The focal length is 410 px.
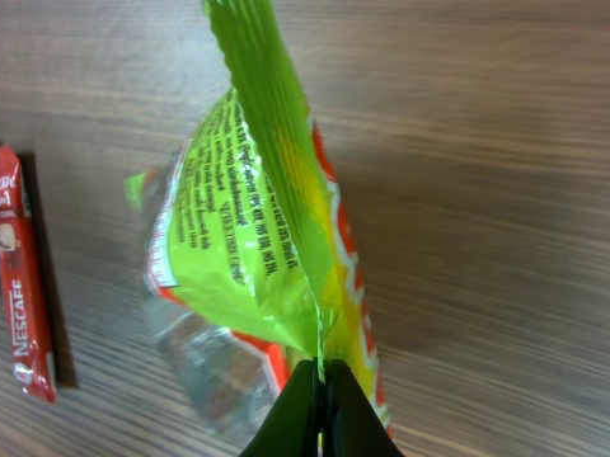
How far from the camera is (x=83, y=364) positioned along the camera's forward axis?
0.837 feet

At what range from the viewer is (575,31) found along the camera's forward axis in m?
0.139

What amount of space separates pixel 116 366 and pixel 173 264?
0.543 ft

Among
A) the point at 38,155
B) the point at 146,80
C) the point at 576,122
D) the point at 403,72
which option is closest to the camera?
the point at 576,122

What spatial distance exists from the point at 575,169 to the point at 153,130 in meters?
0.191

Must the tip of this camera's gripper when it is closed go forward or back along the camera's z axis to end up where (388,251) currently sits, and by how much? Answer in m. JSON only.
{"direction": "forward", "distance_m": 0.080}

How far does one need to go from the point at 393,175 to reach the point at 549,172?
5.8 cm

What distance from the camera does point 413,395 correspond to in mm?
178

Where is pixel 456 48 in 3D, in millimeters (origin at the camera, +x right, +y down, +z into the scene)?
(58, -69, 155)

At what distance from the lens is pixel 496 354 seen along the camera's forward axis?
0.535 feet

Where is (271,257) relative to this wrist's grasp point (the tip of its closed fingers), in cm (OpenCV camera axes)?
(-1.2, -2.8, 0.0)

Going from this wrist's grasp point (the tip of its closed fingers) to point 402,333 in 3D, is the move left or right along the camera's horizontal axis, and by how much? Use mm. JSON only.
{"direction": "right", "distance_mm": 38}

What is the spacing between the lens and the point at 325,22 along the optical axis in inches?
6.80

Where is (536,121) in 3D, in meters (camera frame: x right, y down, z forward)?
(0.085, -0.040, 0.147)

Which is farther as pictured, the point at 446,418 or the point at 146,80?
the point at 146,80

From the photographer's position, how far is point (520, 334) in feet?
0.521

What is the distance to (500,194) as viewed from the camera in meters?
0.155

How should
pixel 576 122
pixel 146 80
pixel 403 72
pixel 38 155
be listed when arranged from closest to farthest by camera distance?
pixel 576 122 → pixel 403 72 → pixel 146 80 → pixel 38 155

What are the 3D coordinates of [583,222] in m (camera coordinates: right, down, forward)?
(0.102, -0.002, 0.146)

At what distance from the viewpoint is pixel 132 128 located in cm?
21.8

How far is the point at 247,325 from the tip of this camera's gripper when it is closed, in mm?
24

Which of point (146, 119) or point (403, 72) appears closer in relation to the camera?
point (403, 72)

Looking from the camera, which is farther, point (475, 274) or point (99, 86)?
point (99, 86)

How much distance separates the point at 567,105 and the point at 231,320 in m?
0.137

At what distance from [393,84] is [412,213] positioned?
5.3cm

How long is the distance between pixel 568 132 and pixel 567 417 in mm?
110

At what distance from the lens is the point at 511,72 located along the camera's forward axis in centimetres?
14.8
